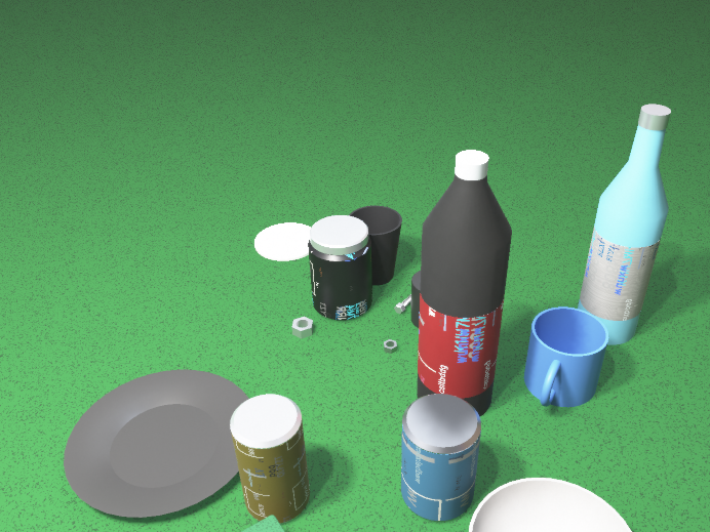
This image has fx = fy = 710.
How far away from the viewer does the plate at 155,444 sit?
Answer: about 784 mm
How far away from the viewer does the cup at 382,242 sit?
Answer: about 959 mm
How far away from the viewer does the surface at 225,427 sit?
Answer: about 796 mm
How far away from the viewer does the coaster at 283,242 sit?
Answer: about 1102 mm
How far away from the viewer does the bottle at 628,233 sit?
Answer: about 802 mm
